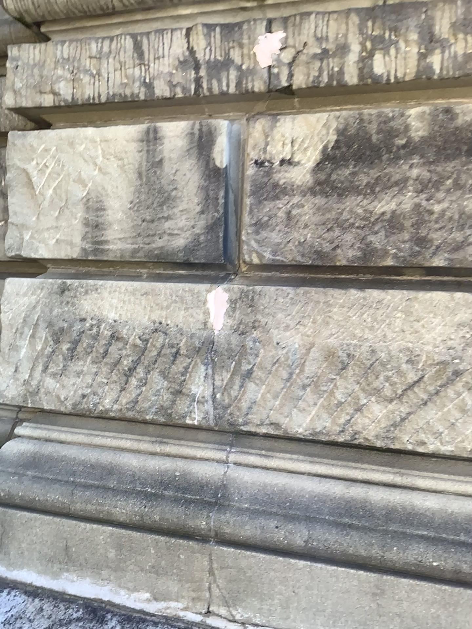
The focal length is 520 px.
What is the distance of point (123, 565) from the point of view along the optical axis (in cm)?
160

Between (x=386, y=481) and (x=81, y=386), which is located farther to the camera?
(x=81, y=386)

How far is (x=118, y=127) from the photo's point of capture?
171 cm

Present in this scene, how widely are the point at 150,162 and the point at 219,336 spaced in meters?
0.60

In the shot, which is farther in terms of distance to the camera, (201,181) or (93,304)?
(93,304)

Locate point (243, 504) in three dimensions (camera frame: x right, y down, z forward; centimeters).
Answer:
(2, 58, 153)

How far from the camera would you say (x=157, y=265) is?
5.66 feet

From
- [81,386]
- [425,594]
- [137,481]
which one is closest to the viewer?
[425,594]

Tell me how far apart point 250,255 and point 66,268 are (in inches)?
28.2

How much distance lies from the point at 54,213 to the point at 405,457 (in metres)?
1.38

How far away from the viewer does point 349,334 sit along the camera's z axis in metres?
1.50

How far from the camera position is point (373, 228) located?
4.85 ft

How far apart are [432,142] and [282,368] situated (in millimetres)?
757

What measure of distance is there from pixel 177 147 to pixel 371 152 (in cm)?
60

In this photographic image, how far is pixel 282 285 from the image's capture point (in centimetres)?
159

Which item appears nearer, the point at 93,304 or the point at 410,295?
the point at 410,295

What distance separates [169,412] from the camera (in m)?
1.65

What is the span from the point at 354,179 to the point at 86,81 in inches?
36.6

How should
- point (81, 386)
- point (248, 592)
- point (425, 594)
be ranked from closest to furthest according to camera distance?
1. point (425, 594)
2. point (248, 592)
3. point (81, 386)

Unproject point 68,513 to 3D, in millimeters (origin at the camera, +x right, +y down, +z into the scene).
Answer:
(-523, 649, 1642)

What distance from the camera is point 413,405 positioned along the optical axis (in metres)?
1.44

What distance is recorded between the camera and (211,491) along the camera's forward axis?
1.57m

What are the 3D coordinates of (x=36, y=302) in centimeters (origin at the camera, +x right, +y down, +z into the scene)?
(-68, -2, 179)
